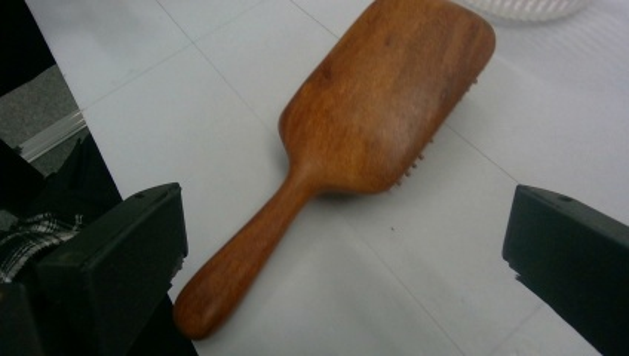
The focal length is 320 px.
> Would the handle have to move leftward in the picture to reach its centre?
no
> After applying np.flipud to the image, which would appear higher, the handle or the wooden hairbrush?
the handle
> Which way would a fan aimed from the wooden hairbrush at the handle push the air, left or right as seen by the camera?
left
